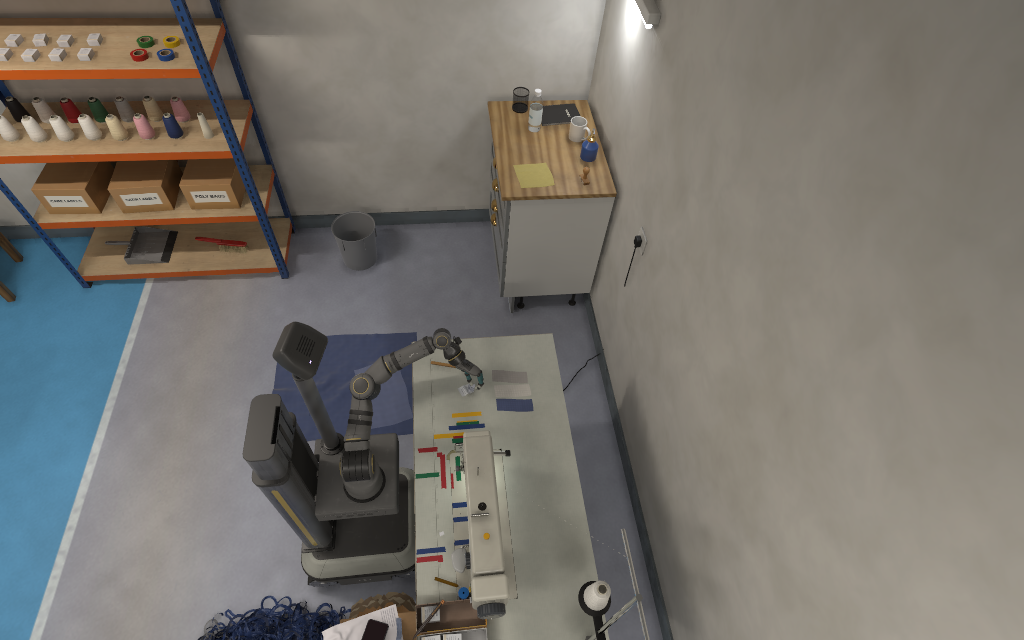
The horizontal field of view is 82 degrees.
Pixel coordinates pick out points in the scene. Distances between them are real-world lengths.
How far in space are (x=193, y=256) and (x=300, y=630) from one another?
2.102m

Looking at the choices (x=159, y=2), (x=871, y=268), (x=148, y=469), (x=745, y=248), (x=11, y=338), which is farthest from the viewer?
(x=11, y=338)

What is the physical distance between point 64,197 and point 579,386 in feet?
8.808

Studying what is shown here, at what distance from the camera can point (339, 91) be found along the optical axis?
2919 millimetres

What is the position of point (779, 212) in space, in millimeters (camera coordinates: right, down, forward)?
(650, -261, 1423)

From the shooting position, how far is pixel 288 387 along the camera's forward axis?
2964mm

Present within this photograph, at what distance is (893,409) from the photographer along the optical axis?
43.06 inches

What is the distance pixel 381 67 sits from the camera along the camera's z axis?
2.842m

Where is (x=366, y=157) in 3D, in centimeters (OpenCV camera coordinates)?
(-80.9, -90.3, 325.7)

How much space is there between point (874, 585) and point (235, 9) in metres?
3.029

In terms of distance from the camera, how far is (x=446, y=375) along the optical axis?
7.177 ft

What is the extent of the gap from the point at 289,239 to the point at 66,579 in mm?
1933

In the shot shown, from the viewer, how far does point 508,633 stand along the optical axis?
1695 mm

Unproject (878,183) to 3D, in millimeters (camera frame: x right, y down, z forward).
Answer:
(687, -256, 1099)

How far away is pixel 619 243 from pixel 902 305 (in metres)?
1.697

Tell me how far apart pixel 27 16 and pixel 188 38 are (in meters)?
0.887

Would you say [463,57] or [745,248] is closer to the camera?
[745,248]

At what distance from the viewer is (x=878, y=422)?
44.64 inches

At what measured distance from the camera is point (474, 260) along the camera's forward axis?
354.2 cm

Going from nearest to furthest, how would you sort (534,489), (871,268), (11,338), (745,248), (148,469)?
(871,268), (745,248), (534,489), (148,469), (11,338)

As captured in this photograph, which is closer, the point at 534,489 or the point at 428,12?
the point at 534,489

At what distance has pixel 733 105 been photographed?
1.612 m

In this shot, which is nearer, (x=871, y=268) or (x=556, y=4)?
(x=871, y=268)
